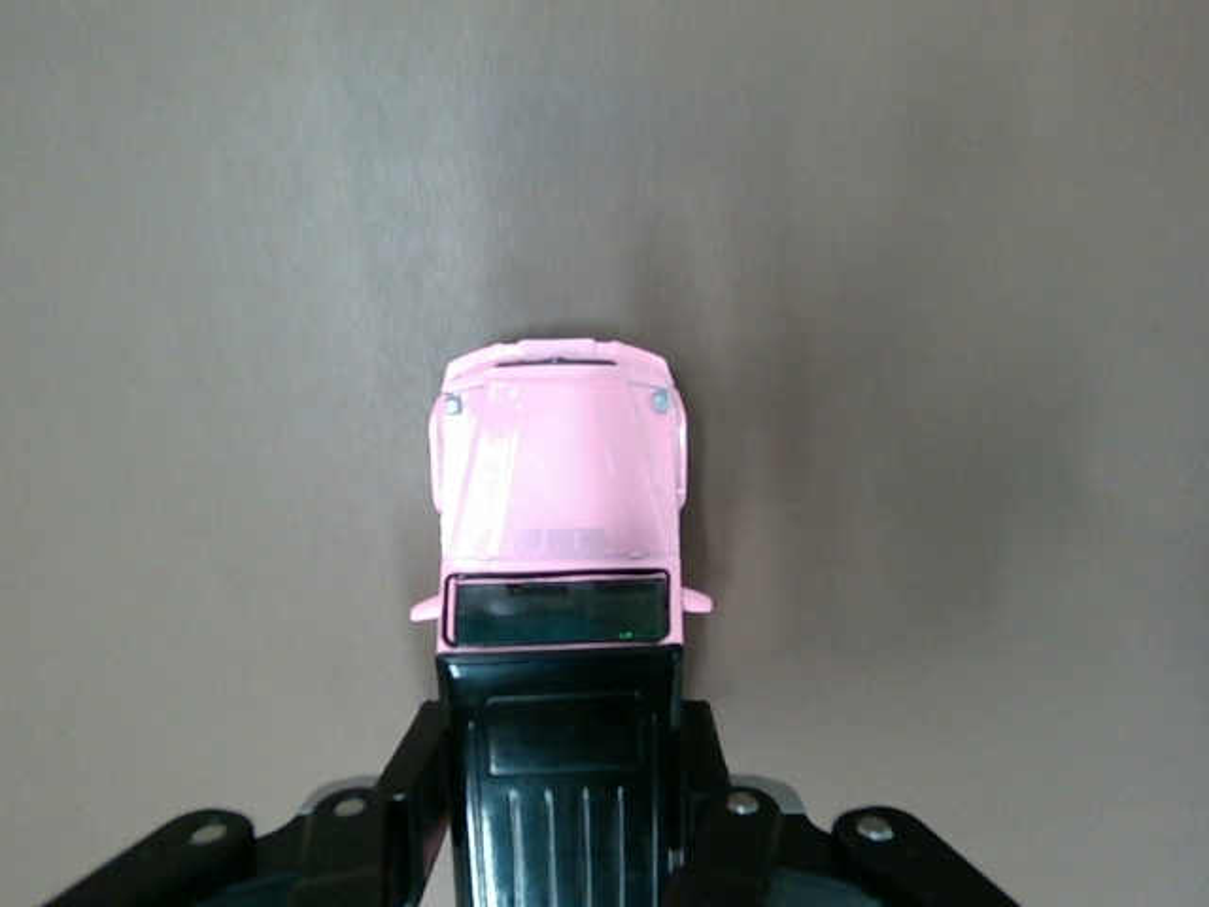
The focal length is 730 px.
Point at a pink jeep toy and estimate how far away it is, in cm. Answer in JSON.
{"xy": [556, 435], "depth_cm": 13.9}
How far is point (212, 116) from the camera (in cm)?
15.2
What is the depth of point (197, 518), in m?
0.169
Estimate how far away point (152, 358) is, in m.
0.162
